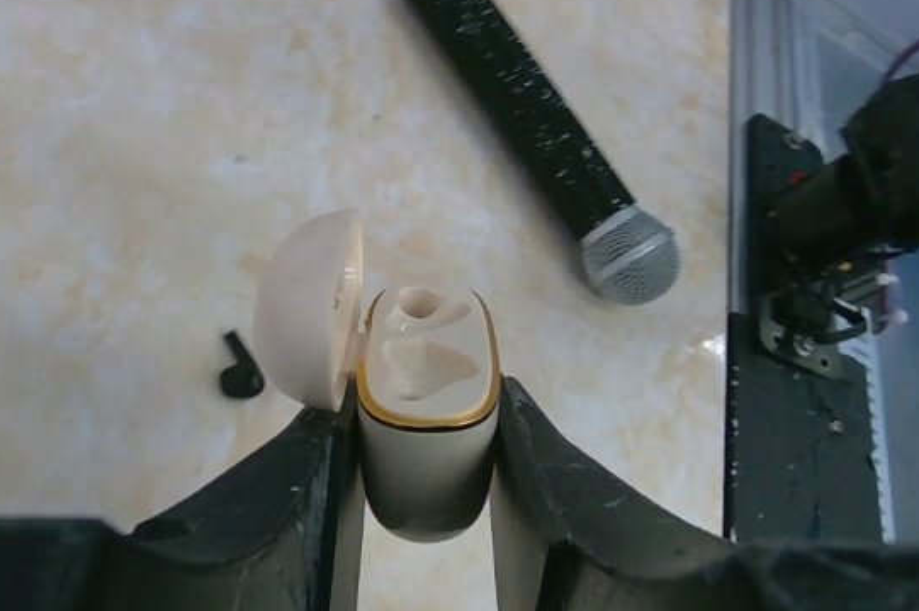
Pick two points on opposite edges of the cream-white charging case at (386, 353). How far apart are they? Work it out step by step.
Actual size ≈ 5.0 cm
Opposite edges: (293, 234), (488, 484)
Apparent size = √((488 - 293)² + (484 - 234)²) = 317 px
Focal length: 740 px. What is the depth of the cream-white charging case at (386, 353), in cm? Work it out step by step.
Depth = focal length × actual size / apparent size = 740 × 5.0 / 317 = 11.7 cm
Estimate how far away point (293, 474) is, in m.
0.09
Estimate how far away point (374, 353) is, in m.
0.12
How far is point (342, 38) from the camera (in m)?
0.40
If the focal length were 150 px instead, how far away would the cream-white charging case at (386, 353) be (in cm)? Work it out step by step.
Depth = focal length × actual size / apparent size = 150 × 5.0 / 317 = 2.4 cm
